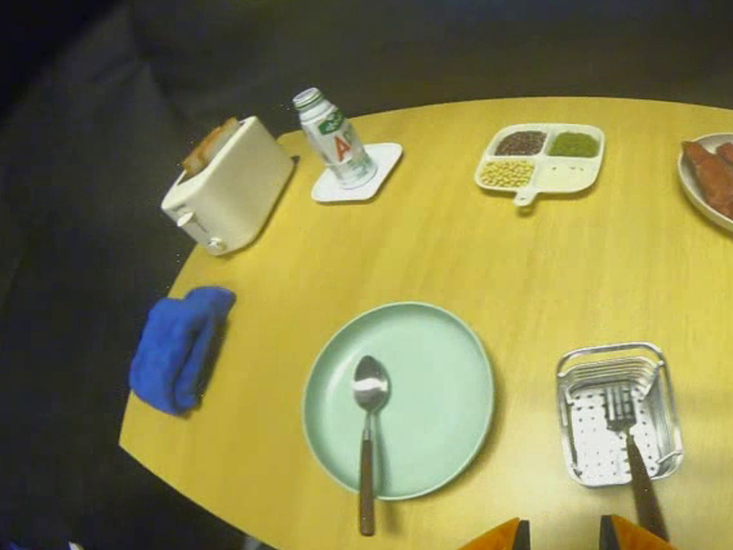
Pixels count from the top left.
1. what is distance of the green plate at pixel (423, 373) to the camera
The image puts the green plate at pixel (423, 373) at a depth of 39.5 cm.
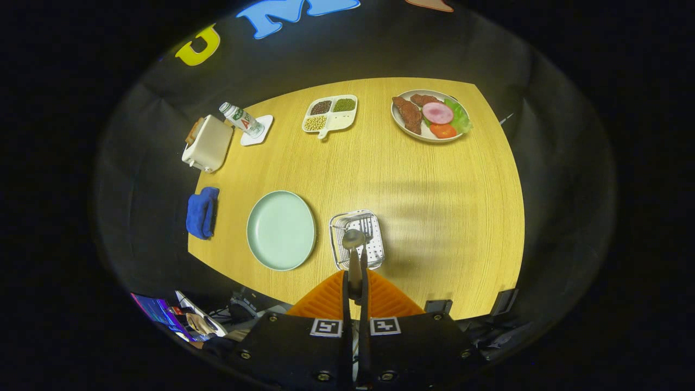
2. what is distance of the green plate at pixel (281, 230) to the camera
The image puts the green plate at pixel (281, 230) at a depth of 40.0 cm.
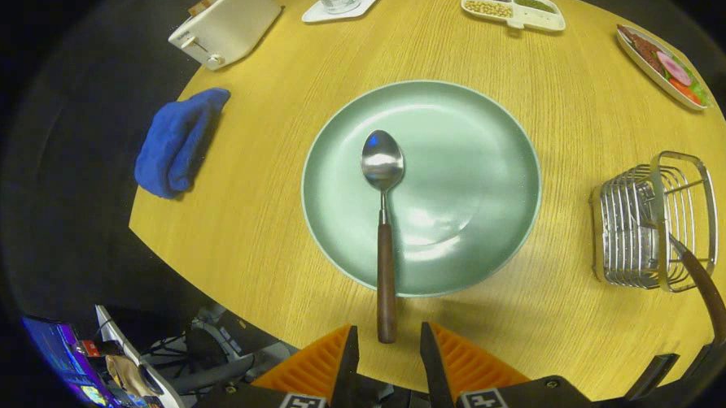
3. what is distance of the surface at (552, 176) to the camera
The image puts the surface at (552, 176) at a depth of 19.7 cm.
